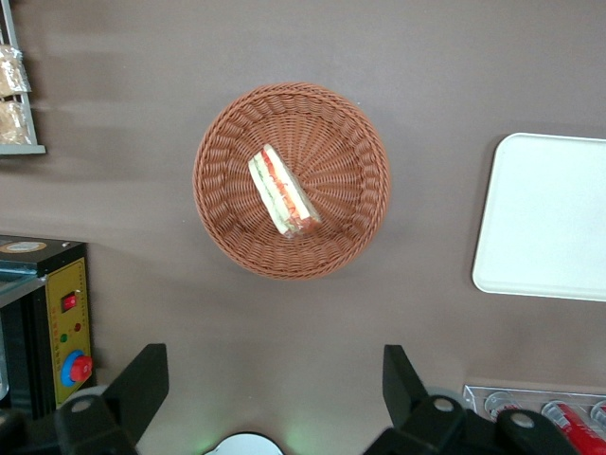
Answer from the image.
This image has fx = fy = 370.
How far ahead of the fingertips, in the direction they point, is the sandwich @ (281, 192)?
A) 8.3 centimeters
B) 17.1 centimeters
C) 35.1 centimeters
C
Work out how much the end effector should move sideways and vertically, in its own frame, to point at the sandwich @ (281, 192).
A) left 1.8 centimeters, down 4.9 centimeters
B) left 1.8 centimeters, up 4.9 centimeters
B
